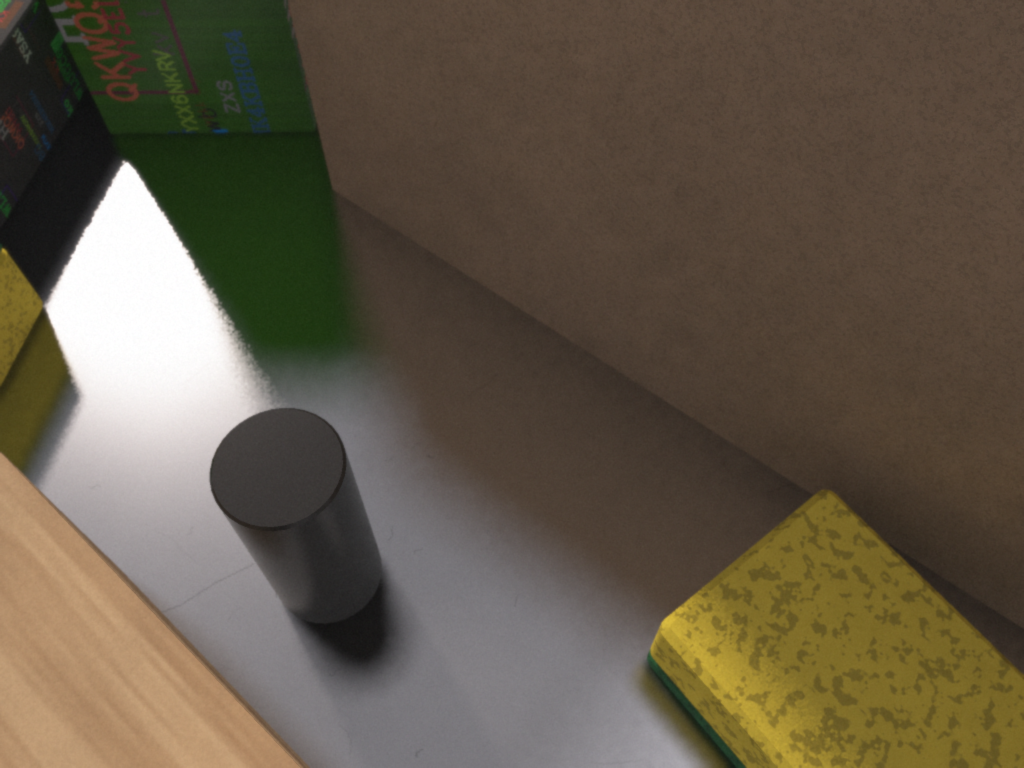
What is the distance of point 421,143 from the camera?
0.275m

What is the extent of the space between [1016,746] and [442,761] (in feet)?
0.428

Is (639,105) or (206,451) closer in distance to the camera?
(639,105)

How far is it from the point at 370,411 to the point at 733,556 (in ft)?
0.366

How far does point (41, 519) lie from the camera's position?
189 millimetres

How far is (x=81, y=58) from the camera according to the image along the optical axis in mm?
315

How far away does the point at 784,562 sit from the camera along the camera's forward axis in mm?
234

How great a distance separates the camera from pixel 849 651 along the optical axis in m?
0.223

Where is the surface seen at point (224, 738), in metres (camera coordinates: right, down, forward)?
(-0.050, 0.061, 0.169)

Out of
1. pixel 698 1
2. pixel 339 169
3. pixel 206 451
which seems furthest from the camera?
pixel 339 169

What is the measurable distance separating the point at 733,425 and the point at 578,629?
7.2 cm

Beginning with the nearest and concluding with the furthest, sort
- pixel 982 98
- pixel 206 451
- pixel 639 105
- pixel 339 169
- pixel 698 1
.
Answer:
pixel 982 98 < pixel 698 1 < pixel 639 105 < pixel 206 451 < pixel 339 169

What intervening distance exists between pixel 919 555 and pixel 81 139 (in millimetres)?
304

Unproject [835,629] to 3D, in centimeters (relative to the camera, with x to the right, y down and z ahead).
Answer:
(7.5, 5.7, 22.6)

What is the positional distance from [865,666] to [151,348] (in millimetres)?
220

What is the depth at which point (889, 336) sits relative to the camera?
0.209m

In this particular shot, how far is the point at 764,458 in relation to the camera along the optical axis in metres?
0.277

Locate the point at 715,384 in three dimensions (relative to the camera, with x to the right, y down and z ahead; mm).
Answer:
(56, 0, 266)

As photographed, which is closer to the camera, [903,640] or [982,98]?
[982,98]

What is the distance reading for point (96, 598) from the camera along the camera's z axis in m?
0.181

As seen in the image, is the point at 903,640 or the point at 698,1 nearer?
the point at 698,1

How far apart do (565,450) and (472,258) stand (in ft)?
0.223

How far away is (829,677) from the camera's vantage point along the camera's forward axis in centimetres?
22.0
